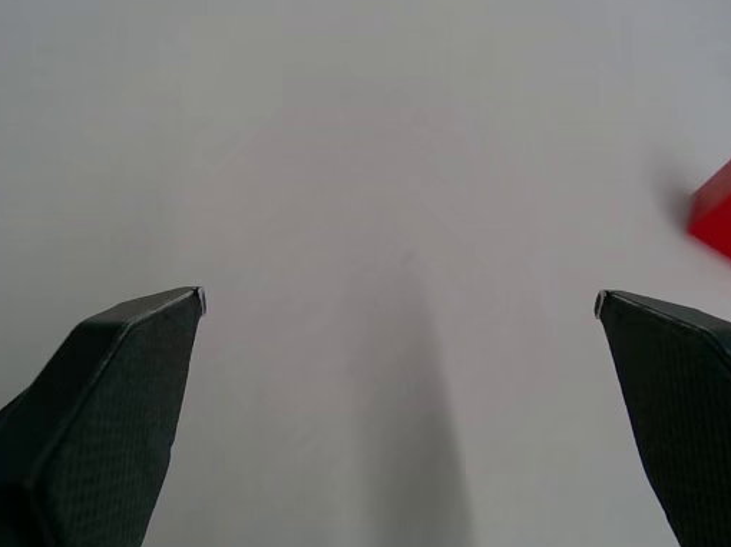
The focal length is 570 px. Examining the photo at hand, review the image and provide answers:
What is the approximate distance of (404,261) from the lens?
168 millimetres

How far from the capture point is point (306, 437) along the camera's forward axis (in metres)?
0.13

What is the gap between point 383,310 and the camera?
15.5 cm

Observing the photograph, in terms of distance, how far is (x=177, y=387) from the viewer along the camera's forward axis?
0.289 ft

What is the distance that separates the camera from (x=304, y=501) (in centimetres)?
11.9

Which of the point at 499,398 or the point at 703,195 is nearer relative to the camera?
the point at 499,398

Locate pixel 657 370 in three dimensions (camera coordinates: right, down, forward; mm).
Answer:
(42, 14, 81)

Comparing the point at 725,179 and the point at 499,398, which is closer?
the point at 499,398

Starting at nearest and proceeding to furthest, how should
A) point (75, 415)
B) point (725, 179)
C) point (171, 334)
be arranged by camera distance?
point (75, 415), point (171, 334), point (725, 179)

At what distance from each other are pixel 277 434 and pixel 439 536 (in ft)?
0.14

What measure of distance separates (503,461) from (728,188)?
13.5 centimetres

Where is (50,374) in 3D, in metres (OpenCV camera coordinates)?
(-0.036, 0.011, 0.064)

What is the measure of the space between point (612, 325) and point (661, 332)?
17 millimetres

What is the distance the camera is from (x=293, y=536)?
0.372ft

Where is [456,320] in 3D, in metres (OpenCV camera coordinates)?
(0.026, 0.013, 0.160)

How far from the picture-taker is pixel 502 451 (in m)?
0.14

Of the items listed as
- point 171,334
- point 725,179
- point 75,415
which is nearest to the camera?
point 75,415

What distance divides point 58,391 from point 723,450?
2.99 inches

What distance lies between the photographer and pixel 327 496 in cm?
12.1

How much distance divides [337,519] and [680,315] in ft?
0.26

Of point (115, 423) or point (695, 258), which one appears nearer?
point (115, 423)

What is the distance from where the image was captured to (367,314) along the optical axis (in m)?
0.15
